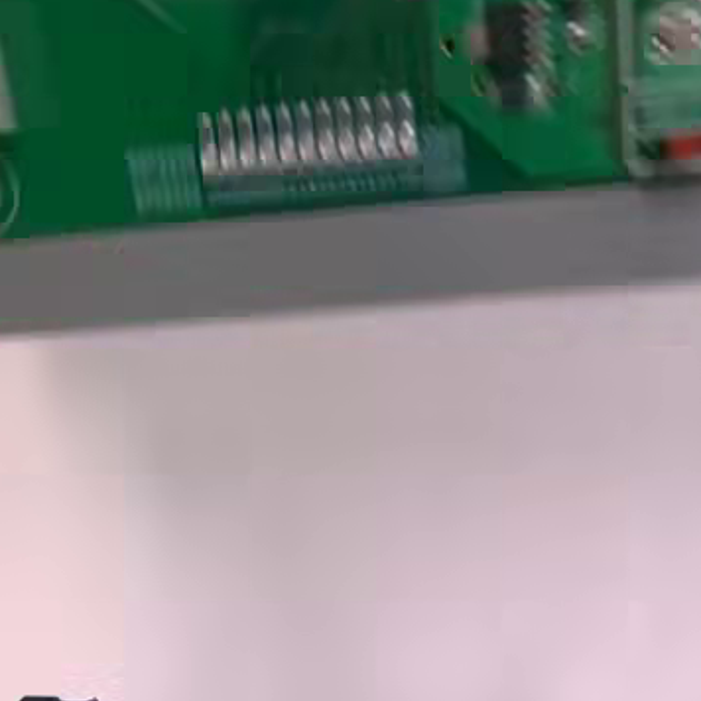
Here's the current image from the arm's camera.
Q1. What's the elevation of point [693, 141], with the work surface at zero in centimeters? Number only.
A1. 13.8

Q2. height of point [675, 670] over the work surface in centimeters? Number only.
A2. 0.0

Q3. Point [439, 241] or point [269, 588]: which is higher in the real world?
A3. point [439, 241]

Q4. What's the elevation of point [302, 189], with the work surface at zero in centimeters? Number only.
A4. 13.7

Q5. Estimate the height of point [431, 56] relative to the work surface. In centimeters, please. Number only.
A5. 13.8

